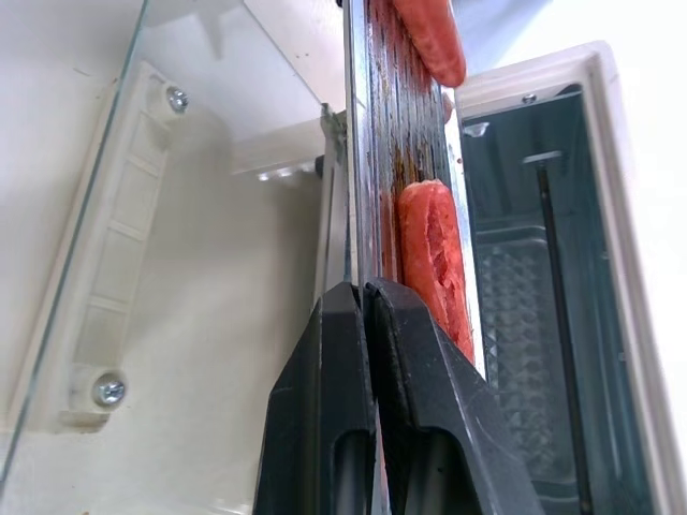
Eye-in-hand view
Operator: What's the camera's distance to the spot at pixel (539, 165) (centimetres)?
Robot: 28.4 cm.
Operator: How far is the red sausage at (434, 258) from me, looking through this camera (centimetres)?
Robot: 11.7 cm.
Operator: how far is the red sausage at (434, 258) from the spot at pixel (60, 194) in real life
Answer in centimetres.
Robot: 13.3 cm.
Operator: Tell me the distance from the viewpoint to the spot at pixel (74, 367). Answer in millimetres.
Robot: 140 mm.
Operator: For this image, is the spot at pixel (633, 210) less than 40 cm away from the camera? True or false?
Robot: True.
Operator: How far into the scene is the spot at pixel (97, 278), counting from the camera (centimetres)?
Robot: 15.2 cm.
